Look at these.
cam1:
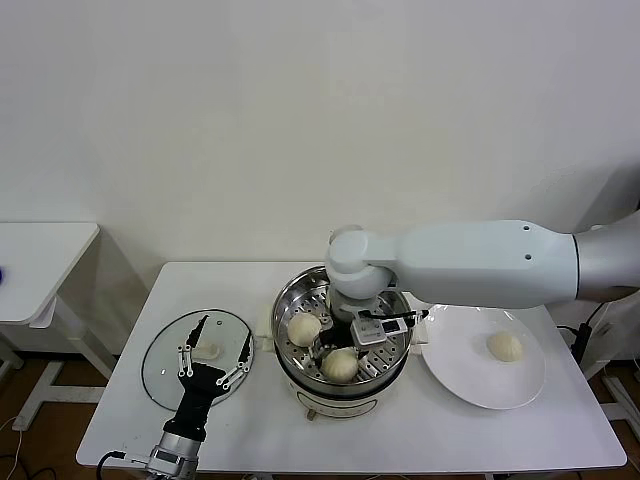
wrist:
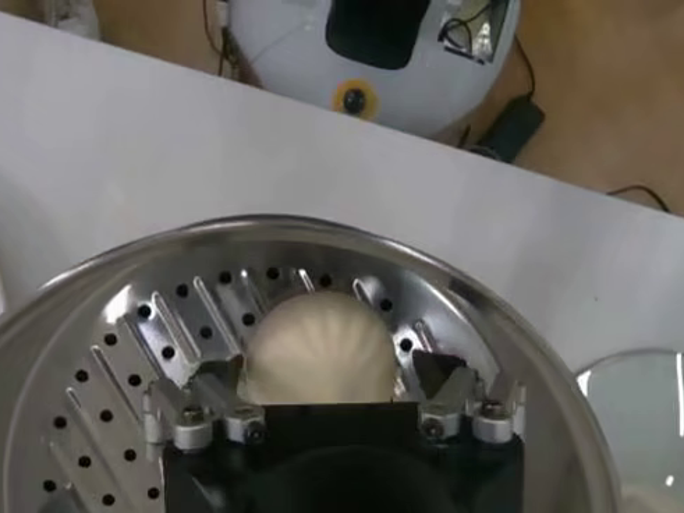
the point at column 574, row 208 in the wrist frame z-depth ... 16 inches
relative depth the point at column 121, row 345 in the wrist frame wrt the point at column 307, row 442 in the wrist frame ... 4 inches
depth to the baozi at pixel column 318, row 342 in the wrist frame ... 9 inches
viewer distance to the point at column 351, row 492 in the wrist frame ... 5 inches
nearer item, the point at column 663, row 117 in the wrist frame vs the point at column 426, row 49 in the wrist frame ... the point at column 426, row 49 in the wrist frame
